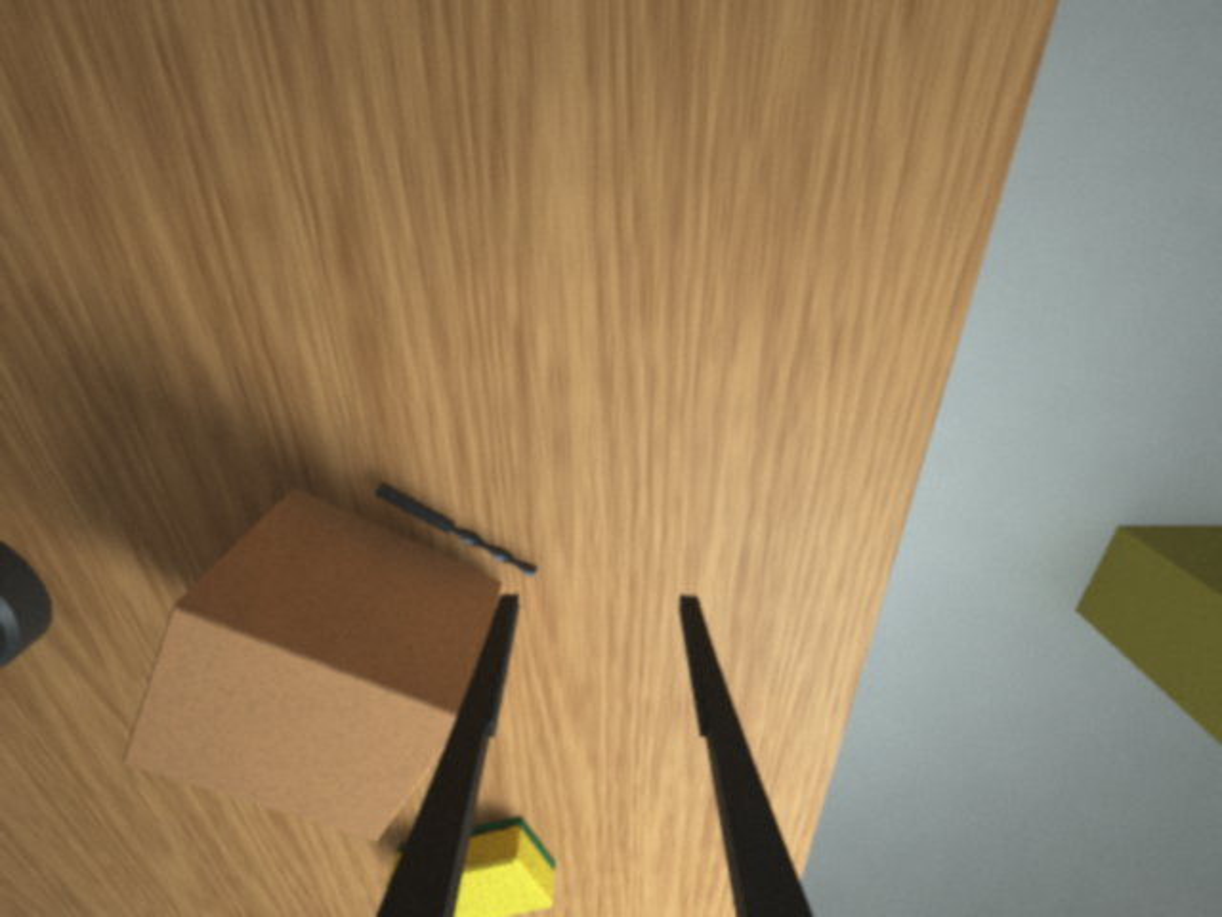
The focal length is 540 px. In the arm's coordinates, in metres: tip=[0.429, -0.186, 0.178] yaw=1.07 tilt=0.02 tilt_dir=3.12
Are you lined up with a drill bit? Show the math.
Drill bit: at (449, 526)
Where the gripper would land: (603, 446)
Gap right in the image: about -0.068 m
Gap up in the image: about -0.038 m
Image right, in the arm's axes = (cos(yaw), sin(yaw)) = (cos(1.07), sin(1.07)) = (0.480, 0.877)
Image up, in the arm's axes = (-sin(yaw), cos(yaw)) = (-0.877, 0.480)
Move = gap right * image right + gap up * image up = -0.068 * (0.480, 0.877) + (-0.038) * (-0.877, 0.480) = (0.001, -0.078) m
Goal = tip + move = (0.429, -0.186) + (0.001, -0.078) = (0.430, -0.264) m
Distance to move = sqrt(0.001^2 + (-0.078)^2) = 0.078 m
Lined up (within 0.02 m)? 0.078 >= 0.02, so no
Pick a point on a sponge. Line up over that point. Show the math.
Sponge: at (503, 872)
Where the gripper would land: (603, 446)
Gap right in the image: about -0.057 m
Gap up in the image: about -0.277 m
Image right, in the arm's axes = (cos(yaw), sin(yaw)) = (cos(1.07), sin(1.07)) = (0.480, 0.877)
Image up, in the arm's axes = (-sin(yaw), cos(yaw)) = (-0.877, 0.480)
Move = gap right * image right + gap up * image up = -0.057 * (0.480, 0.877) + (-0.277) * (-0.877, 0.480) = (0.216, -0.183) m
Goal = tip + move = (0.429, -0.186) + (0.216, -0.183) = (0.645, -0.369) m
Distance to move = sqrt(0.216^2 + (-0.183)^2) = 0.283 m
Lined up before moving (within 0.02 m)? 0.283 >= 0.02, so no
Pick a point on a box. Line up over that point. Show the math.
Box: at (316, 667)
Where the gripper would land: (603, 446)
Gap right in the image: about -0.097 m
Gap up in the image: about -0.048 m
Image right, in the arm's axes = (cos(yaw), sin(yaw)) = (cos(1.07), sin(1.07)) = (0.480, 0.877)
Image up, in the arm's axes = (-sin(yaw), cos(yaw)) = (-0.877, 0.480)
Move = gap right * image right + gap up * image up = -0.097 * (0.480, 0.877) + (-0.048) * (-0.877, 0.480) = (-0.004, -0.108) m
Goal = tip + move = (0.429, -0.186) + (-0.004, -0.108) = (0.425, -0.294) m
Distance to move = sqrt((-0.004)^2 + (-0.108)^2) = 0.108 m
Lined up before moving (within 0.02 m)? 0.108 >= 0.02, so no
